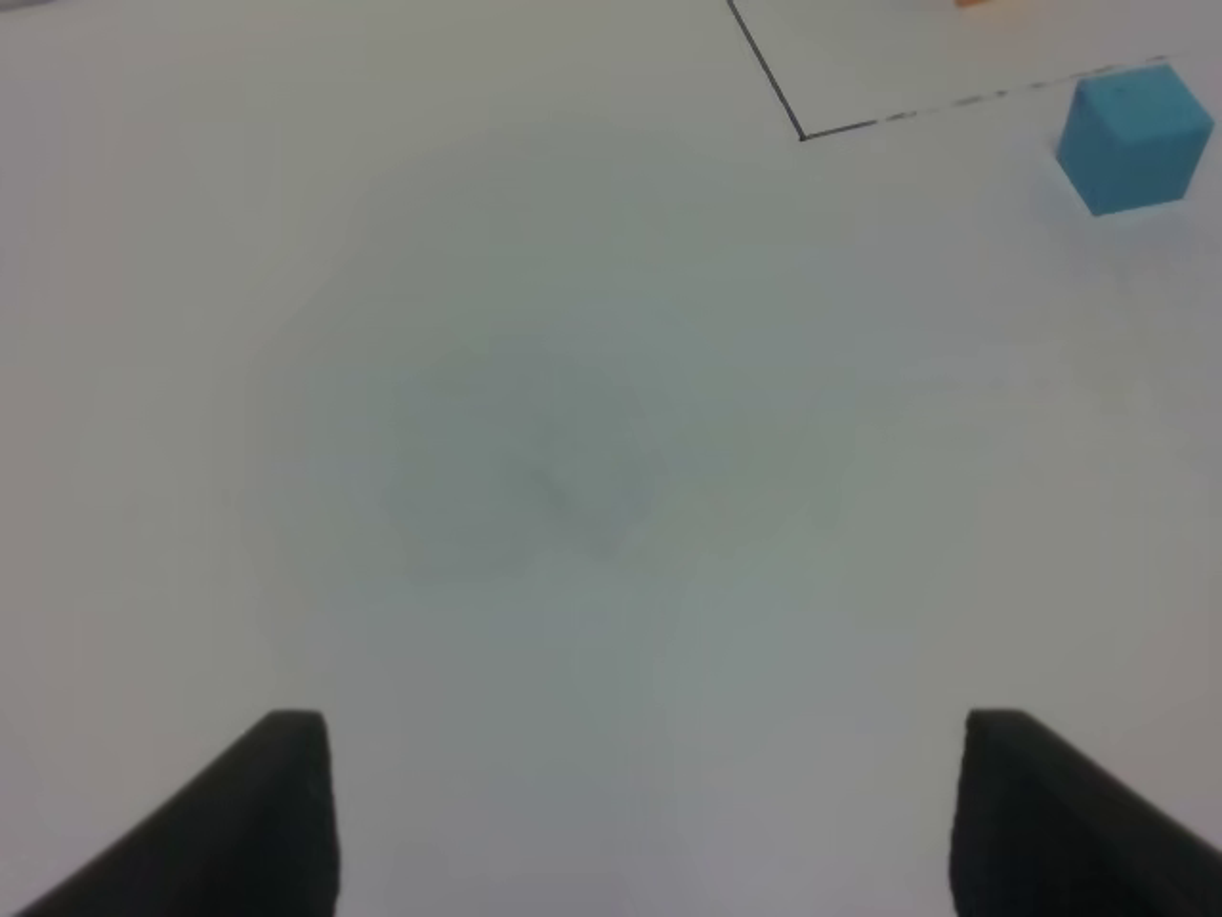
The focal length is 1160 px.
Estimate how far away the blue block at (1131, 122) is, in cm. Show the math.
Physical size ≈ 5.2 cm
Edges: (1122, 74), (1149, 205)
Apparent size = √((1149 - 1122)² + (205 - 74)²) = 134 px
Depth = focal length × physical size / apparent size = 1160 × 5.2 / 134 = 45.0 cm
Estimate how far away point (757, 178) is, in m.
0.494
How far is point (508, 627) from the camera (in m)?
0.379
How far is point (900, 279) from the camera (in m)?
0.456
